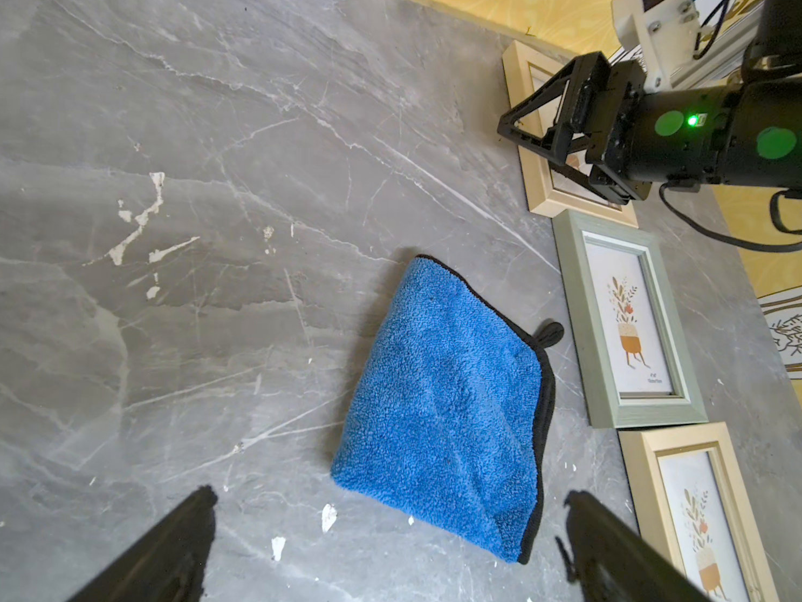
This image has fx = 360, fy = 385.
i need the depth for the flower-print card located at (632, 339)
I need it in cm. Just the number.
36.5

What's the sideways correction so the jaws line up with the flower-print card located at (632, 339), in cm?
25.2 to the right

Current distance from fingertips to the blue microfibre cloth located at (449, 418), in cm? Just the number.
14.8

